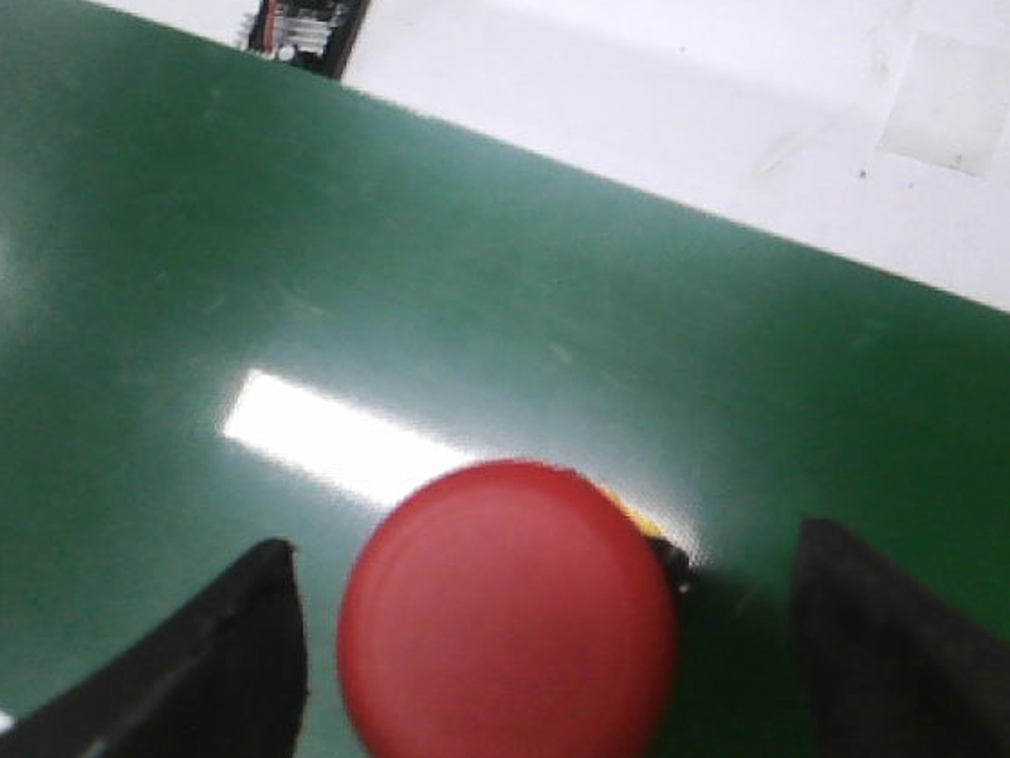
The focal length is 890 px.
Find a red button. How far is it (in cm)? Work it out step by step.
Pixel: (509, 616)
Endpoints: (339, 636), (675, 636)
Apparent size = 675 - 339 = 336 px
Actual size ≈ 3.7 cm
Distance from the camera = focal length × actual size / apparent size = 890 × 3.7 / 336 = 9.8 cm
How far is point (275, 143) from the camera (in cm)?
20.7
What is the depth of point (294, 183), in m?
0.204
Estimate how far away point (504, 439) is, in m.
0.180
